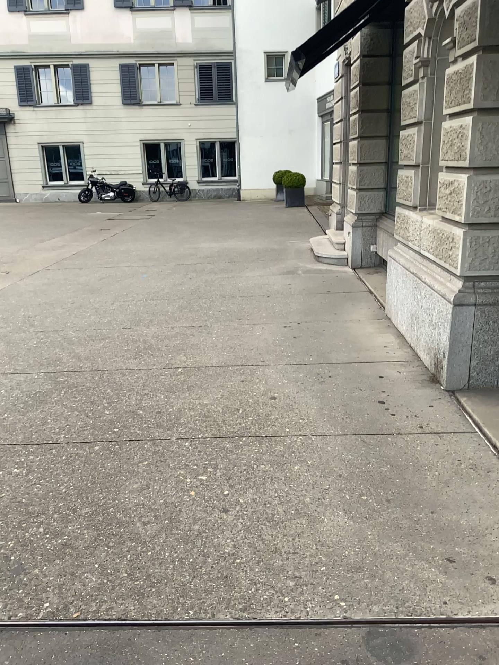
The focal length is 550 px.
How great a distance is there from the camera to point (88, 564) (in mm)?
2178

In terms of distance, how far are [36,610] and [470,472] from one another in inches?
78.8

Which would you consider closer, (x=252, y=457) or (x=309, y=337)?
(x=252, y=457)

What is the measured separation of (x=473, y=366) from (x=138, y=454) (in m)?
2.15

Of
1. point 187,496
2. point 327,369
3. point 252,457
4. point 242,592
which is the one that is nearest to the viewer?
point 242,592

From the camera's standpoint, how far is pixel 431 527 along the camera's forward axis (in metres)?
2.32

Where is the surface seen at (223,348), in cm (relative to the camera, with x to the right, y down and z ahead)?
(-21, 19, 466)

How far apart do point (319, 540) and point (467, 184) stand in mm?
2176

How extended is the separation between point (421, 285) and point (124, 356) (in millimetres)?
2372

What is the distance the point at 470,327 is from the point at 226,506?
190 centimetres

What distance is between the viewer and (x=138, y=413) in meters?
3.49

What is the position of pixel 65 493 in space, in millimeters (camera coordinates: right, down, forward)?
(-880, 809, 2660)

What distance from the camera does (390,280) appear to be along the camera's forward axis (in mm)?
4719

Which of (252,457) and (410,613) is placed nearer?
(410,613)

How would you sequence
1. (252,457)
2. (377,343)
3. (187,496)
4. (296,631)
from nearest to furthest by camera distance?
1. (296,631)
2. (187,496)
3. (252,457)
4. (377,343)

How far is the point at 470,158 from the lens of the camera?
317 cm

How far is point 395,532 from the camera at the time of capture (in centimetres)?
229

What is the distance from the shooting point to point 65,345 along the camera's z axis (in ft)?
15.7

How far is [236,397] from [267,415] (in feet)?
1.13

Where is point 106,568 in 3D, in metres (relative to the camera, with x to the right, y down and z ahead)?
(-0.55, 0.94, 2.15)

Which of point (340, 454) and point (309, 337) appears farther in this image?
point (309, 337)

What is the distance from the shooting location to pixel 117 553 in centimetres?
223

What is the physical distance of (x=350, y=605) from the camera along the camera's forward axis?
1916 millimetres
